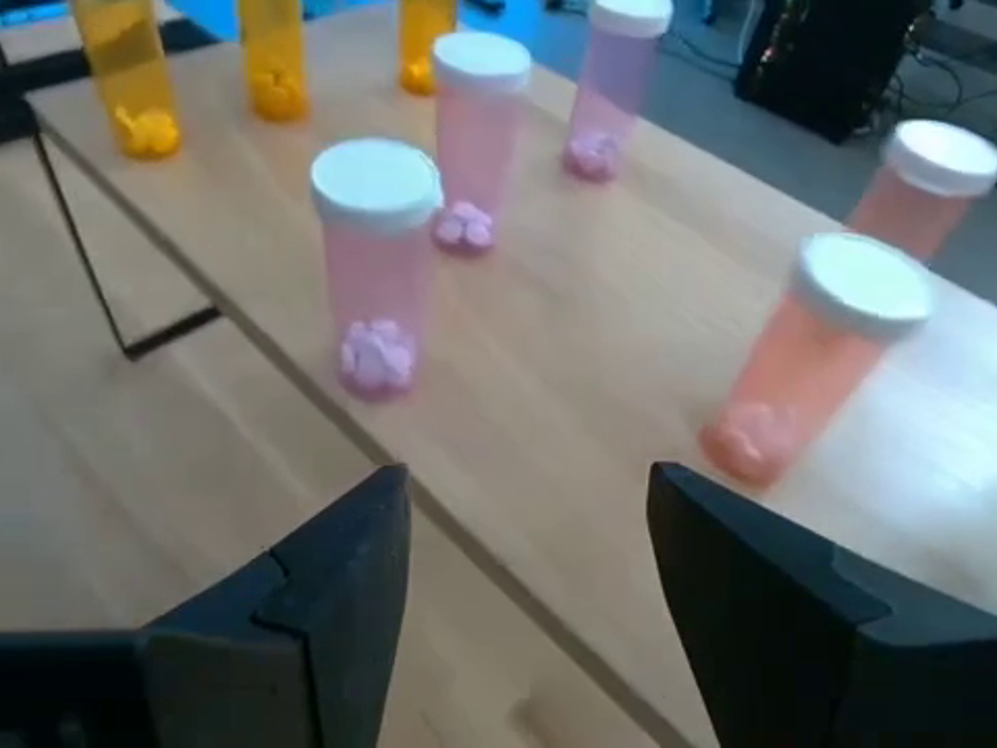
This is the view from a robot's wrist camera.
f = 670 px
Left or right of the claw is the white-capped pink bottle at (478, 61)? Left
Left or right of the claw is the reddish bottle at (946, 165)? Right
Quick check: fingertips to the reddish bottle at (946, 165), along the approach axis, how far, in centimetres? 7.8 cm
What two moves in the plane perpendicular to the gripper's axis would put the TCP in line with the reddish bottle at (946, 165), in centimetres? Right: 10.6 cm, then up: 4.6 cm
